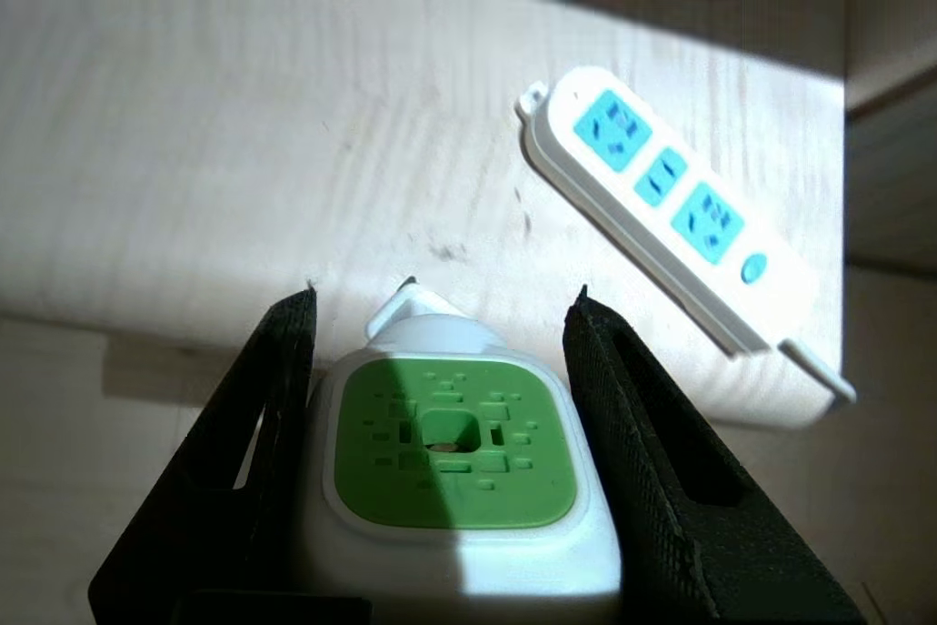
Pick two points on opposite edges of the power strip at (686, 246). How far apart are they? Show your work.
Real size ≈ 5.7 cm
Edge pixels: (654, 280), (738, 194)
Apparent size = √((738 - 654)² + (280 - 194)²) = 120 px
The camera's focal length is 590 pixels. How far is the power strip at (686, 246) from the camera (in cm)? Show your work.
Distance from the camera = focal length · real size / apparent size = 590 · 5.7 / 120 = 28.0 cm
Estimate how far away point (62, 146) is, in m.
0.260
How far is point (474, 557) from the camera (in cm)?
6.7
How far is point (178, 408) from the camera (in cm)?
94.5
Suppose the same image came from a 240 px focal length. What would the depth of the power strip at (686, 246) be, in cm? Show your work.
Distance from the camera = focal length · real size / apparent size = 240 · 5.7 / 120 = 11.4 cm
